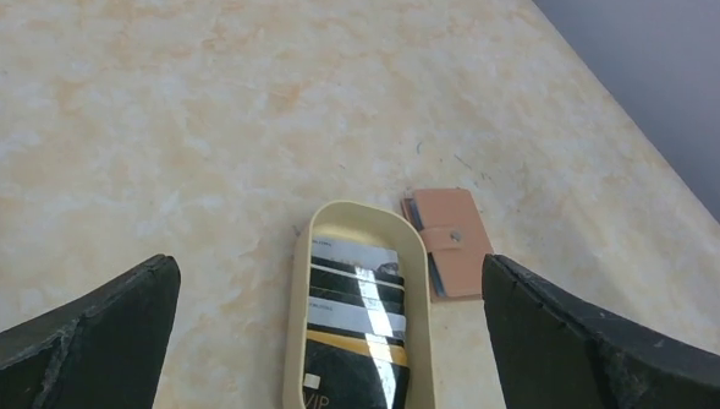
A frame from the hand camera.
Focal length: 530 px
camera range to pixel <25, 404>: 7.2 centimeters
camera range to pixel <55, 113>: 40.1 centimeters
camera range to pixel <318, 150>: 50.0 centimeters
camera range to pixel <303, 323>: 35.5 centimeters
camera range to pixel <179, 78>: 47.1 centimeters
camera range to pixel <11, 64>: 40.6 centimeters
